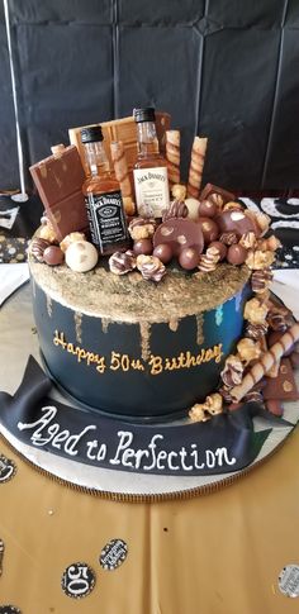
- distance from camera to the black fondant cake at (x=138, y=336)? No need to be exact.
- 704 mm or so.
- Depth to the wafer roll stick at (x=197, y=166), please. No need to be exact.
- The wafer roll stick at (x=197, y=166) sits about 789 mm away.
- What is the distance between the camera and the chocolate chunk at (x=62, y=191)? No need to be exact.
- I'd estimate 729 mm.
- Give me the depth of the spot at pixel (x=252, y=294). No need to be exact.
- Depth: 766 mm.
